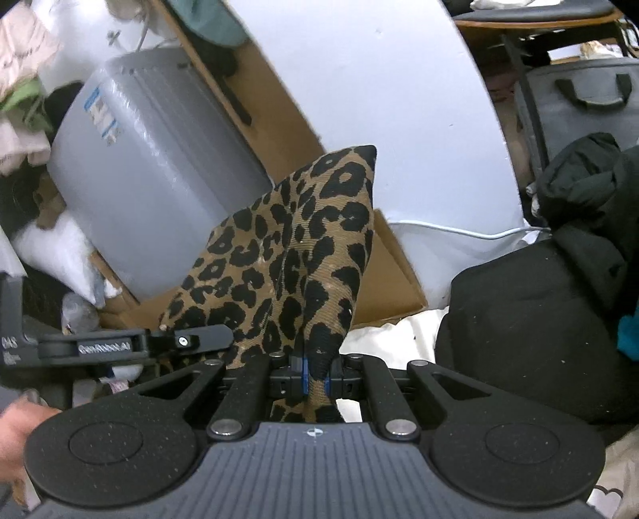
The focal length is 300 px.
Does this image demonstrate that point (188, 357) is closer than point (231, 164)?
Yes

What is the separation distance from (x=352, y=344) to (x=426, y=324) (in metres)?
0.131

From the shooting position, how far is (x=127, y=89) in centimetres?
46.3

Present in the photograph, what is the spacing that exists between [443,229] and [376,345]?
0.208 metres

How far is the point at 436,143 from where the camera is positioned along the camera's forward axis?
341mm

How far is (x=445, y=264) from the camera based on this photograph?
0.438m

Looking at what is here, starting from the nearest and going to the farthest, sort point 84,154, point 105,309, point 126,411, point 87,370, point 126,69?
1. point 126,411
2. point 87,370
3. point 126,69
4. point 84,154
5. point 105,309

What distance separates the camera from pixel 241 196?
0.716 meters

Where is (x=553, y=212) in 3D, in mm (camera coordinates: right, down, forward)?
(333, -83, 314)

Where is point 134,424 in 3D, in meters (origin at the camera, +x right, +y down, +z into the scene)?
(-0.040, 0.033, 0.049)

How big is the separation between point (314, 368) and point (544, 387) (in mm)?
283

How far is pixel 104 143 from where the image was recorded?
0.509 m

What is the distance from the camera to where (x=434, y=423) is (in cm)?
6.2

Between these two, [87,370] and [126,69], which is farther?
[126,69]

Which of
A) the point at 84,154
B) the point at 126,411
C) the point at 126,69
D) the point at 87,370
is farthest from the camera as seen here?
the point at 84,154

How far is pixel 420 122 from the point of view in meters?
0.330

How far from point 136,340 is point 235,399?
5.73 inches

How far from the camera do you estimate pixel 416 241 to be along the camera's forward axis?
1.405ft

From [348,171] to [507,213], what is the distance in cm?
36.4

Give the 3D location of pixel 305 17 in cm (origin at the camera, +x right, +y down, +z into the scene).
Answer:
(-1.5, -31.7, 26.9)

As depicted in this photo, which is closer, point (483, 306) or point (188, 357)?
point (188, 357)

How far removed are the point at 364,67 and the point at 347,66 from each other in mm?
21

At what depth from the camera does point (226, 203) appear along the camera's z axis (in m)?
0.664
